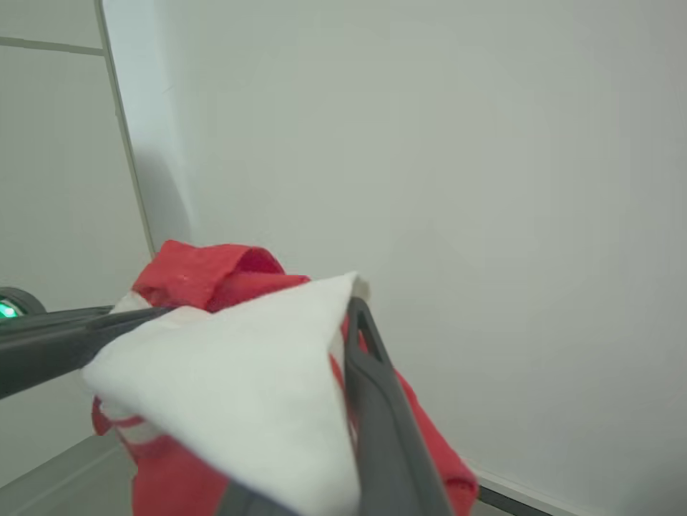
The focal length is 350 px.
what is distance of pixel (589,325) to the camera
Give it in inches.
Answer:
18.5
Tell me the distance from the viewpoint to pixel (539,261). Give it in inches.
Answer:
19.4
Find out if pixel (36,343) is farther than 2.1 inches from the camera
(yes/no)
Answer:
yes
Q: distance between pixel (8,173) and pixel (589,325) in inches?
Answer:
35.4
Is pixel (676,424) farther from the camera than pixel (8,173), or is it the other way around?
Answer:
pixel (8,173)
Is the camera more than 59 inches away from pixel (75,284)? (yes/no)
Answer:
no
